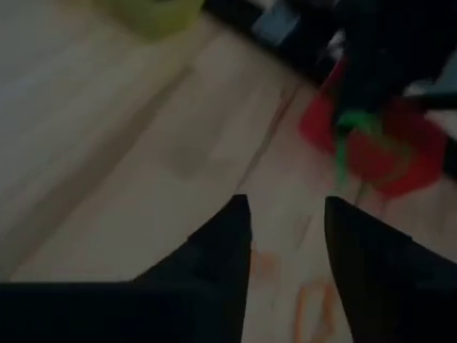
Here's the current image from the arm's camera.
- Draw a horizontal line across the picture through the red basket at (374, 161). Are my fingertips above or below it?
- Below
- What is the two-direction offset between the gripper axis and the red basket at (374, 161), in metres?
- Right by 0.136 m, down by 0.104 m
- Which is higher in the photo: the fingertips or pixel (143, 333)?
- The fingertips
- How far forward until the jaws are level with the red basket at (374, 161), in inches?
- ~12.5 in
